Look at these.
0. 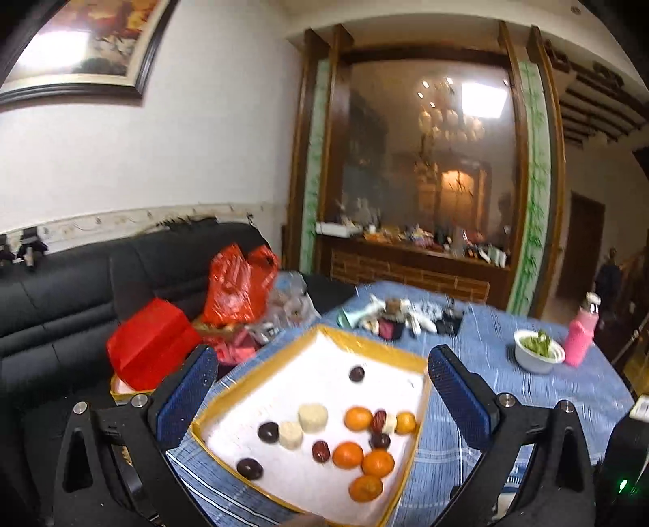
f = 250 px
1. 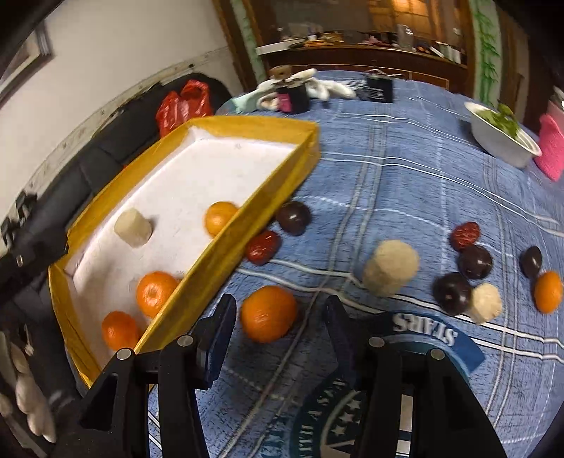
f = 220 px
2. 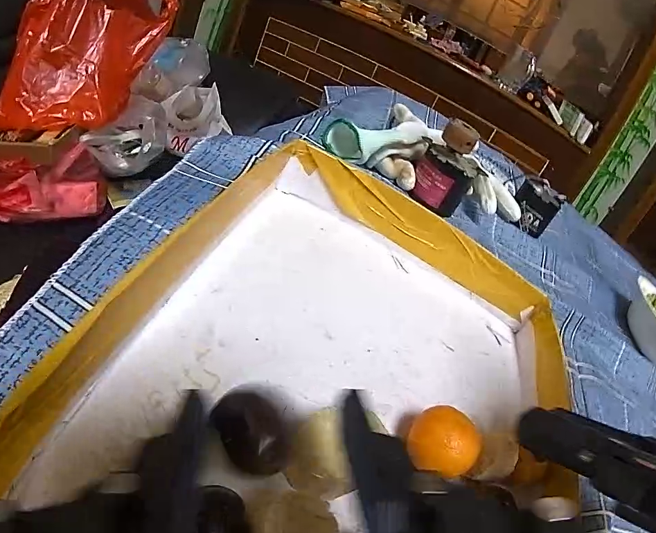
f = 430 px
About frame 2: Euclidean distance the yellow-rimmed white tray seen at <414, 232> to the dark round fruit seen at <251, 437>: 20.2 cm
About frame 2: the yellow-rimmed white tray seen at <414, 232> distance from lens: 30.3 cm
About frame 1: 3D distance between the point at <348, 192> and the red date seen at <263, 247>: 9.4 cm
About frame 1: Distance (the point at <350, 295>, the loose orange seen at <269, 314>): 5.6 cm
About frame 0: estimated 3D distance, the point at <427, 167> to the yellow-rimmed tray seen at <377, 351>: 133.6 cm
